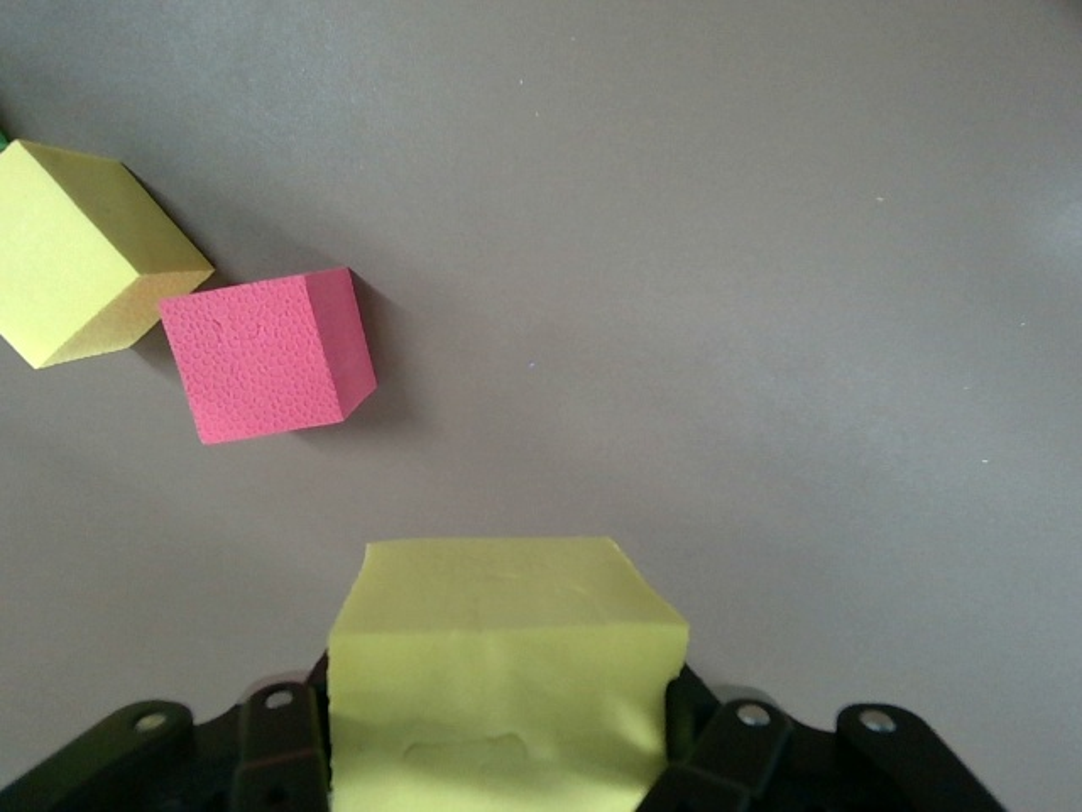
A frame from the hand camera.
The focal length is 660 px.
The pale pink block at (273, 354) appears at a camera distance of 0.258 m.
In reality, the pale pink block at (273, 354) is 0.077 m wide.
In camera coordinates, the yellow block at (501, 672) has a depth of 0.113 m.
